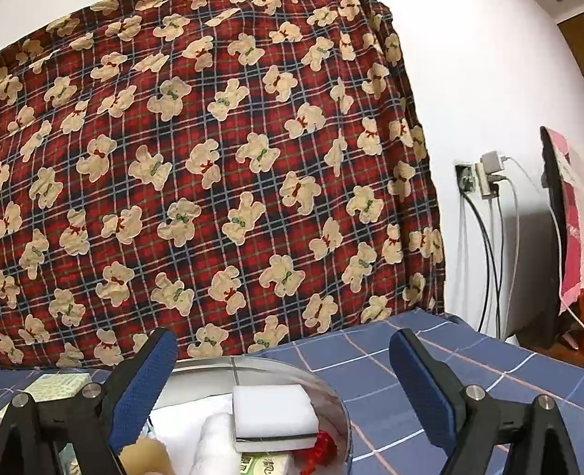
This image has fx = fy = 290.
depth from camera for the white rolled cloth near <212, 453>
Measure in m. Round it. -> Approximately 0.14 m.
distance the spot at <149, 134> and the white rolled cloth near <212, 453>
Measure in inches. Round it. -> Approximately 17 in.
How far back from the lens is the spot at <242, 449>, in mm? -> Approximately 150 mm.
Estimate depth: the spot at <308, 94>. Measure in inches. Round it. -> Approximately 19 in.
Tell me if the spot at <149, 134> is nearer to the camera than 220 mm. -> No.
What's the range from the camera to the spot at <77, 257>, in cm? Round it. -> Approximately 37 cm.
